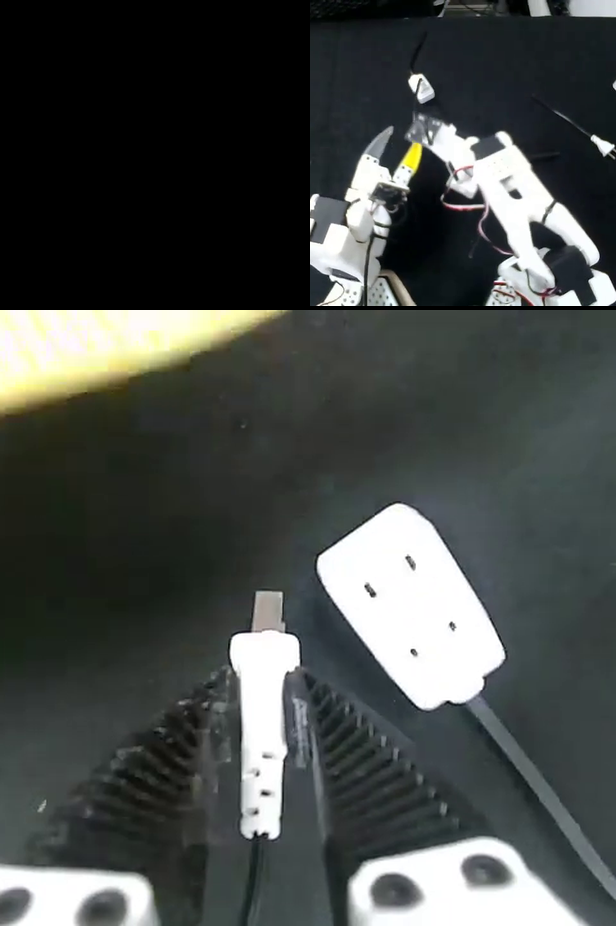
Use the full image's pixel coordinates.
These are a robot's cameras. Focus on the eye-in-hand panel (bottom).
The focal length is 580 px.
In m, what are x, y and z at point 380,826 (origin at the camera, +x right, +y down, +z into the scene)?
(0.011, 0.032, 0.090)

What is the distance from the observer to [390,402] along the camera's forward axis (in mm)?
147

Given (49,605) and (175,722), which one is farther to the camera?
(49,605)

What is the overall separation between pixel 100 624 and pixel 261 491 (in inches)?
2.20

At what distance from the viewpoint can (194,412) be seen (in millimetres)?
143

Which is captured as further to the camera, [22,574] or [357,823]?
[22,574]

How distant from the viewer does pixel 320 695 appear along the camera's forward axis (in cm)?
12.2

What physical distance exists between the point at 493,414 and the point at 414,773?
98 mm

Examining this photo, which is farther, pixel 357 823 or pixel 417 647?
pixel 417 647

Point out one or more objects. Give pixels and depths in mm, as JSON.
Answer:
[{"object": "white outlet socket", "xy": [412, 605], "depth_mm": 145}, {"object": "white two-prong plug", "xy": [264, 735], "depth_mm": 125}]

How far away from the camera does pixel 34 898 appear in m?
0.07

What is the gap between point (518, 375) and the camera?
14.7cm

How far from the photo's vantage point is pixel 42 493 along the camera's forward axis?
145mm

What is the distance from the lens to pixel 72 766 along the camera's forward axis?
0.17 metres

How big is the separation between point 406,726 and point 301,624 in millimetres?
46

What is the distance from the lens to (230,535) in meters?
0.15

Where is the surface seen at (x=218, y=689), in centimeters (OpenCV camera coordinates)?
(-1.9, 1.5, 12.3)

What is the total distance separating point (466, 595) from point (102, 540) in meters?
0.10
